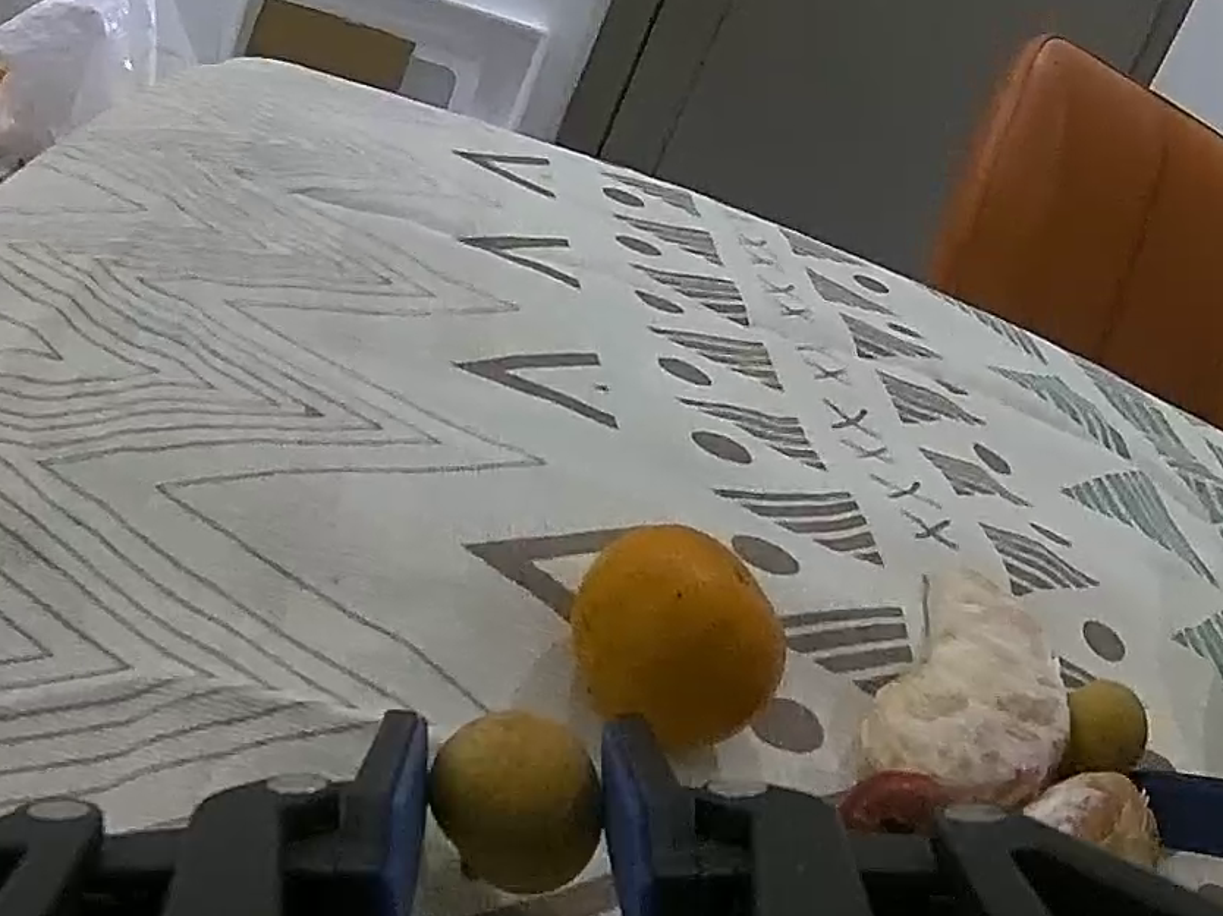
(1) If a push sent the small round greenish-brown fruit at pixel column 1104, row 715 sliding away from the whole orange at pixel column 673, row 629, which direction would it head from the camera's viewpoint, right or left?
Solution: right
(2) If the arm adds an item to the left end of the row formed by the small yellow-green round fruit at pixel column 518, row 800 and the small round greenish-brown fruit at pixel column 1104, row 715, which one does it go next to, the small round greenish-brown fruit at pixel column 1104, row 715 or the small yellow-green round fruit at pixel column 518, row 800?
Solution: the small yellow-green round fruit
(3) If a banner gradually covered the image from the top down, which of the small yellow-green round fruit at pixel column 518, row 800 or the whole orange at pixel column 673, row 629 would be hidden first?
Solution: the whole orange
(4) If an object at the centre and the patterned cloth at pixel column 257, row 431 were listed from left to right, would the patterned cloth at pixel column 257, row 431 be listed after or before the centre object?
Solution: before
